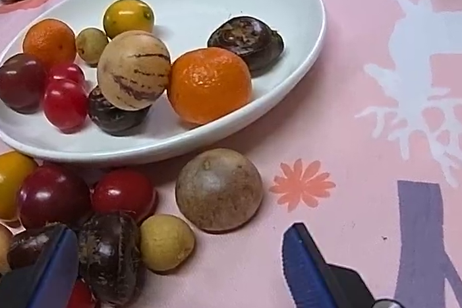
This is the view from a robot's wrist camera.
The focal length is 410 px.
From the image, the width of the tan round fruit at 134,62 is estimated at 1.5 inches.
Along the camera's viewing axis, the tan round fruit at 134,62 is 7.8 inches out.
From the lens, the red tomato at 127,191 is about 7.7 inches away.
